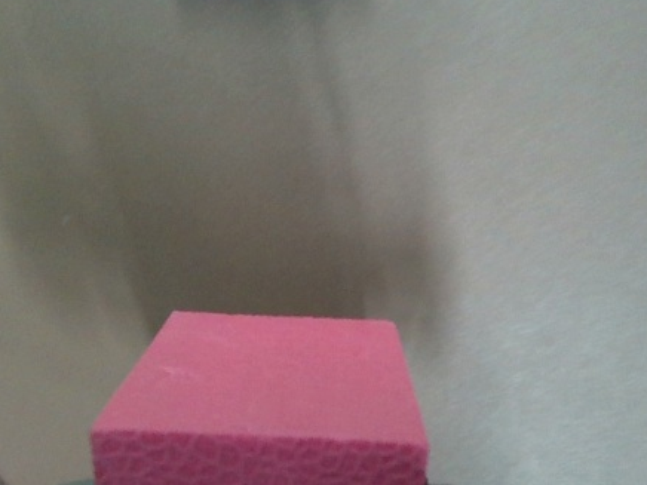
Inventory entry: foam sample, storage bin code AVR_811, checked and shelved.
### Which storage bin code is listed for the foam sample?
AVR_811

### How far is the deep pink block located at (264, 462) from me, looking through this camera in inches?
Approximately 4 in.

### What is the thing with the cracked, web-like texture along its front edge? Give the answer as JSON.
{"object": "a pink block that looks like foam"}

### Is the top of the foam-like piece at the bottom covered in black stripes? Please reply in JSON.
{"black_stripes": false, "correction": "The top is plain, with no black stripes."}

### Guess how far point (253, 463) is from the lens. Measure in inches.
Approximately 4 in.

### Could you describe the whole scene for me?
A pink, foam-like block with a smooth top and a textured front edge sits at the bottom of the view. Behind it is a plain, pale greyish-beige surface with soft, blurry shadows. A dark, blurry shape shows at the very top.

